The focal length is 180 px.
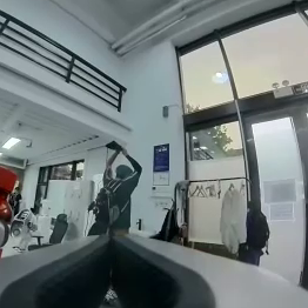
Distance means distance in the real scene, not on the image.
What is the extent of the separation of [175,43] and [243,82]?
5.951ft

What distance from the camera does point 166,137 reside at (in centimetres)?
299.7

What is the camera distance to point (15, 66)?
1.616m

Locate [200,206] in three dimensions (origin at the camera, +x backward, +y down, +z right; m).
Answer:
(-2.652, 0.774, 0.704)

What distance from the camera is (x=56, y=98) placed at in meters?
2.191

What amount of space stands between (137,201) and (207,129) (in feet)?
5.457

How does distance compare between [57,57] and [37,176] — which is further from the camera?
[37,176]

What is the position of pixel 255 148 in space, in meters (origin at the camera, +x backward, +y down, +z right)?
(-2.496, -0.067, 1.467)

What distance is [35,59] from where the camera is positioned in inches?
83.89

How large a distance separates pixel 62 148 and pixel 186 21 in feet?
14.705

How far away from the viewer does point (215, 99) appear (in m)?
2.958

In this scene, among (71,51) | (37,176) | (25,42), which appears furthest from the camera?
(37,176)

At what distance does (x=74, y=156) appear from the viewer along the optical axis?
14.352 ft

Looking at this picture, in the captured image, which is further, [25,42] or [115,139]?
[115,139]

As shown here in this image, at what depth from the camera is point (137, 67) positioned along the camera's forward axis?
3.843 metres

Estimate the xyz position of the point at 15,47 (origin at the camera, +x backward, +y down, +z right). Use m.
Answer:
(-1.834, -1.597, -1.952)

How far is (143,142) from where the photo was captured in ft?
10.474

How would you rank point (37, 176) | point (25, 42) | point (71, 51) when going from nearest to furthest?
point (25, 42) < point (71, 51) < point (37, 176)

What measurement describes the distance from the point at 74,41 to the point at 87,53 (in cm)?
36.0

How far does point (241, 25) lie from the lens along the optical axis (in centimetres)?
297.6

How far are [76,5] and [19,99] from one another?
2.913 m

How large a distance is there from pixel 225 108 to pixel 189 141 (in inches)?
30.75

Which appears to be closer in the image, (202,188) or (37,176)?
(202,188)
